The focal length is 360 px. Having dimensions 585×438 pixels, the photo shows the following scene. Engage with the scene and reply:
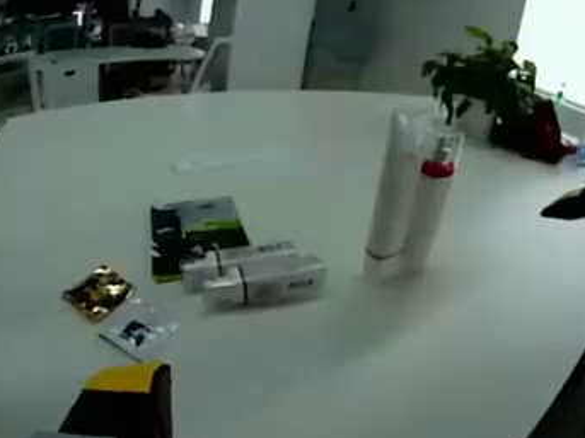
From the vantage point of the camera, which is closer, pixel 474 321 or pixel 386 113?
pixel 474 321

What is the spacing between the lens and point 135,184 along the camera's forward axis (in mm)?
534

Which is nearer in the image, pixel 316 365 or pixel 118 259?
pixel 316 365

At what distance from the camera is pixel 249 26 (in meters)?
2.61

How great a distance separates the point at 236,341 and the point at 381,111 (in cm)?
104.3

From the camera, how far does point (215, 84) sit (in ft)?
9.45

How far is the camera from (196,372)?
0.27m

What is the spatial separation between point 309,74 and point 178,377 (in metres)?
3.96

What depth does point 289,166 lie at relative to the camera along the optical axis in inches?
25.32

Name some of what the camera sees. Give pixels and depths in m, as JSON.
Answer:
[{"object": "tall white tube", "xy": [389, 186], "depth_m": 0.327}, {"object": "small pale sachet", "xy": [139, 334], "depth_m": 0.292}, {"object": "white table", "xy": [389, 408], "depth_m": 0.245}, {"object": "gold sachet", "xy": [96, 292], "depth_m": 0.325}, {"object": "potted plant", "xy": [483, 75], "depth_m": 0.876}, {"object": "red collar", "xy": [437, 169], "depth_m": 0.343}]

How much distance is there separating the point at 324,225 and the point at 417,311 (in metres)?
0.18

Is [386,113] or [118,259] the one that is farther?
[386,113]

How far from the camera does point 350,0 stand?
311.3 cm

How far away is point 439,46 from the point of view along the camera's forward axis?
2493 mm

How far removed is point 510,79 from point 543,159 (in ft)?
0.95

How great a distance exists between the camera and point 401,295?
0.36 meters

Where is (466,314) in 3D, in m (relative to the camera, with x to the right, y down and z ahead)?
(0.177, 0.103, 0.336)

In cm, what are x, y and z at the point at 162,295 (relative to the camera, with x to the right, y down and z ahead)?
(-13.2, 7.5, 34.0)
